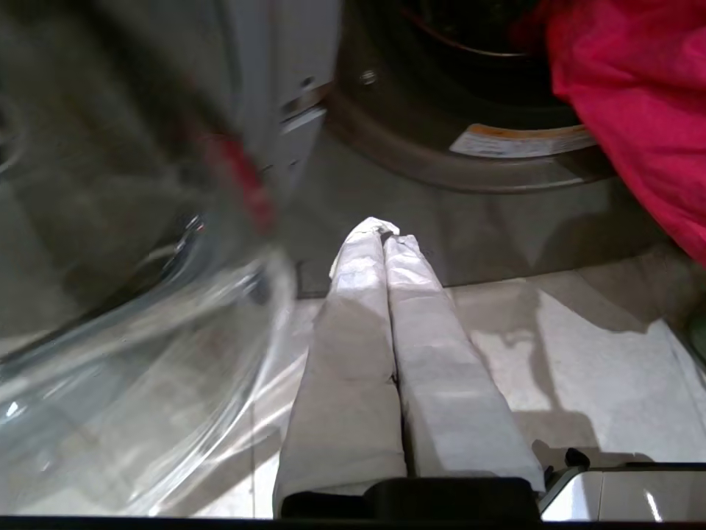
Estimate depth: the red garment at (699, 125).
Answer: Somewhere near 17.7 in.
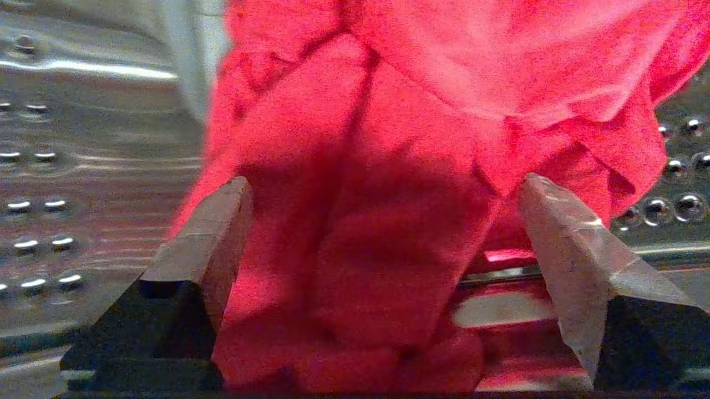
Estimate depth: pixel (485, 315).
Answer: Somewhere near 5.3 in.
